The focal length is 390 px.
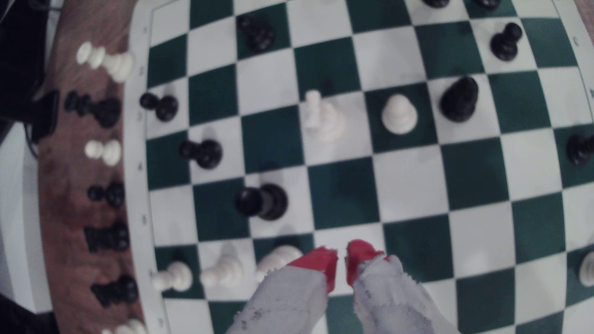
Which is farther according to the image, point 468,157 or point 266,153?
point 266,153

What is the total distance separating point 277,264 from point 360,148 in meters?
0.077

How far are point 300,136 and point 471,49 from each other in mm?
117

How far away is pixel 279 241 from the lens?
0.708 ft

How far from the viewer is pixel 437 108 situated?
7.91 inches

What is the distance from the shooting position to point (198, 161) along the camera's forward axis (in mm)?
225

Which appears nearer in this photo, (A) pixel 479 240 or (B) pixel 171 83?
(A) pixel 479 240

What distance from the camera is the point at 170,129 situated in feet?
0.793

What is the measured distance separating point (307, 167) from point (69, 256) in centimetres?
22.7

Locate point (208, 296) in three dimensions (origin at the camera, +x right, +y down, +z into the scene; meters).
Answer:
(-0.066, 0.077, 0.223)

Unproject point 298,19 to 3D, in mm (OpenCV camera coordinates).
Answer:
(-9, -99, 226)

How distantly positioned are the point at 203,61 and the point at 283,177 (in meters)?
0.099

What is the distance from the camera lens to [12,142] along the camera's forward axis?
310 mm

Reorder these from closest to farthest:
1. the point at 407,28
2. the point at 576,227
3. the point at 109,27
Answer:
1. the point at 576,227
2. the point at 407,28
3. the point at 109,27

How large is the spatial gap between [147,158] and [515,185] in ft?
0.774

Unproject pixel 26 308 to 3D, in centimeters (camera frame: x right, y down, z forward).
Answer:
(-33.9, 15.9, 28.7)

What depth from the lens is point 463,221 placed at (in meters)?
0.191

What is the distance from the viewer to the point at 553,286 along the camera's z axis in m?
0.170

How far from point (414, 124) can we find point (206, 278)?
14.6 centimetres

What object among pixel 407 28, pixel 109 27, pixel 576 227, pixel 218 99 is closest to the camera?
pixel 576 227

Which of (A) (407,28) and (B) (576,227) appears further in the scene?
(A) (407,28)

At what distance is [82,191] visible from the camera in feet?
0.855

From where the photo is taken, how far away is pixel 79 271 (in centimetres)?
25.5
